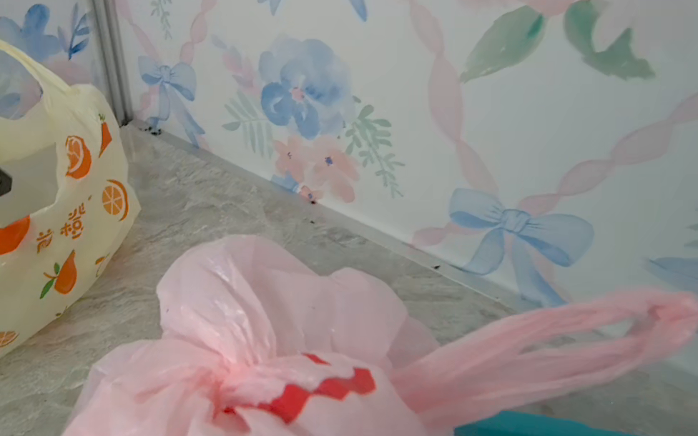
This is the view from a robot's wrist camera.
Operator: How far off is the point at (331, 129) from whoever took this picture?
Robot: roughly 67.6 cm
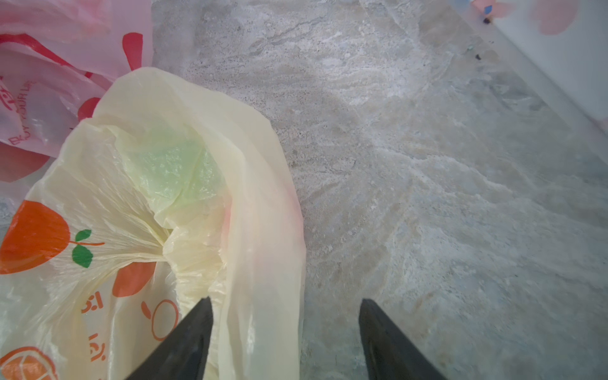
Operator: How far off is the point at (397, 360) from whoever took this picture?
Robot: roughly 6.3 cm
